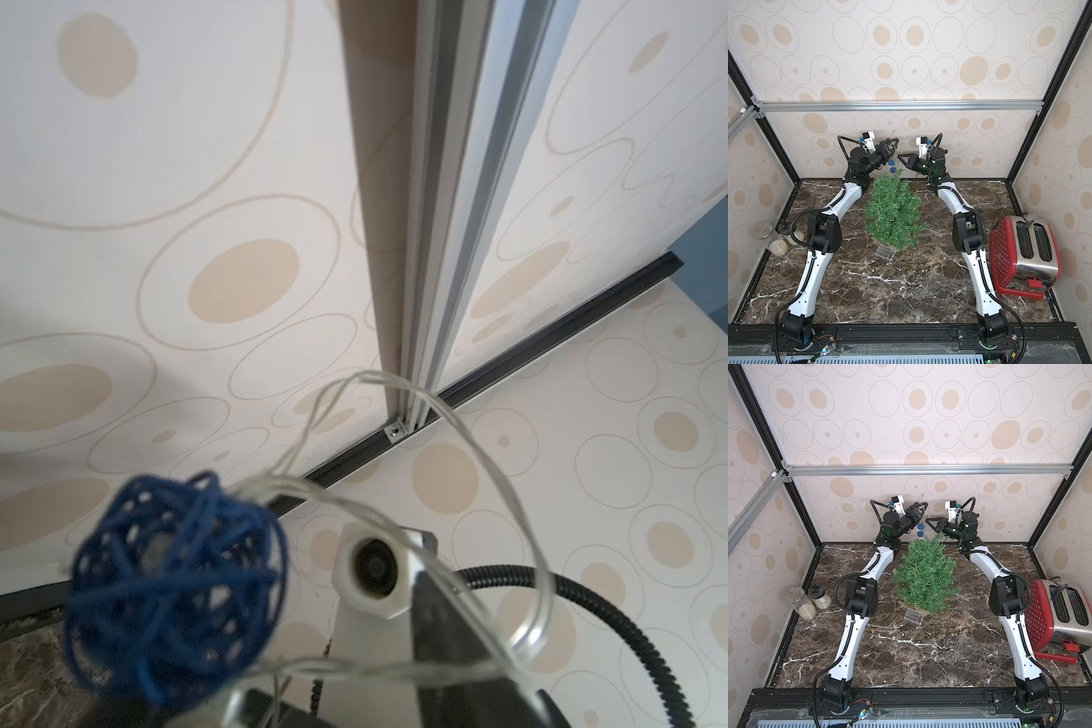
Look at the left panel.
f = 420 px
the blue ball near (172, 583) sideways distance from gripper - 2.1 centimetres left
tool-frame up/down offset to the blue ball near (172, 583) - 3.0 centimetres up
